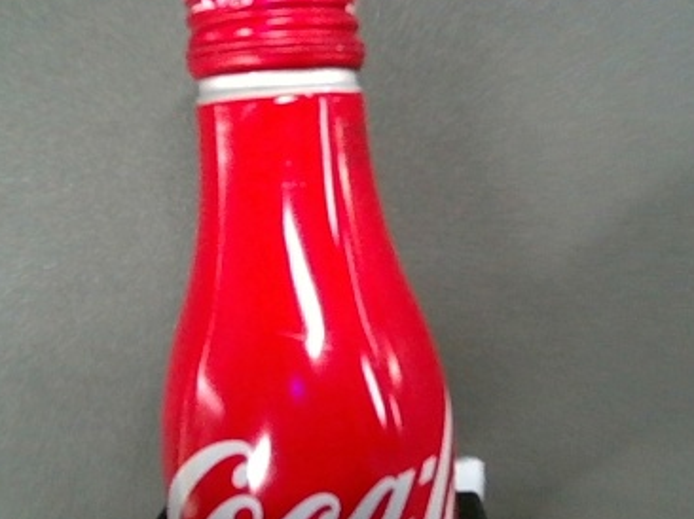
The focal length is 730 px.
In terms of distance to the camera, between the spot at (291, 506) and the spot at (613, 396) the larger belongs to the spot at (613, 396).
The distance from the camera to the bottle near (296, 387) comes out to 0.108 meters.
The spot at (590, 502) lies at roughly 0.171 meters from the camera.
